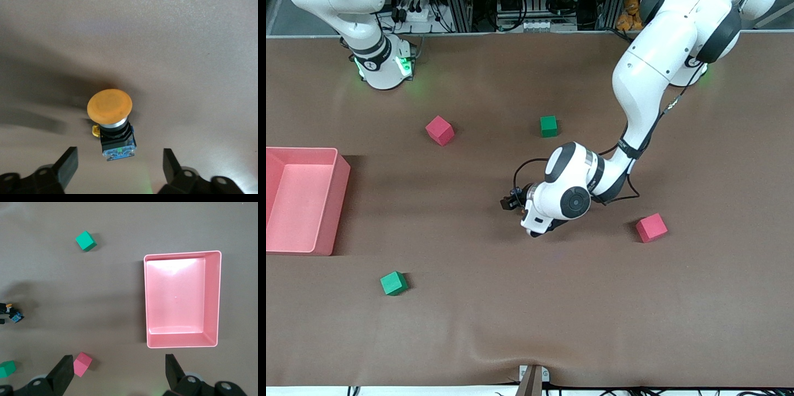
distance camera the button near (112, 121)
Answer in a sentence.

From the lens, the button near (112, 121) is about 12.7 centimetres away.

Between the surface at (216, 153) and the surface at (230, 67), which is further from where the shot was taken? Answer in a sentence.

Seen from the camera, of the surface at (230, 67) and the surface at (216, 153) the further one is the surface at (216, 153).

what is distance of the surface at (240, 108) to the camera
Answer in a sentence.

The surface at (240, 108) has a depth from the camera of 20.7 centimetres.

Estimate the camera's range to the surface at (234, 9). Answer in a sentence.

Judging by eye, the surface at (234, 9) is 12.1 centimetres from the camera.

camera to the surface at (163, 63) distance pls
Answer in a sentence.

From where the picture was taken, the surface at (163, 63) is about 14.1 centimetres away.

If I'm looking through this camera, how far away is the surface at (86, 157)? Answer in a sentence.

The surface at (86, 157) appears at a camera distance of 21.1 centimetres.

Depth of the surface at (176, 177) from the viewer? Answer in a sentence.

The surface at (176, 177) lies at roughly 10.3 centimetres from the camera.

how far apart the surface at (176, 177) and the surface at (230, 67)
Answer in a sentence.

The distance from the surface at (176, 177) to the surface at (230, 67) is 12.4 centimetres.

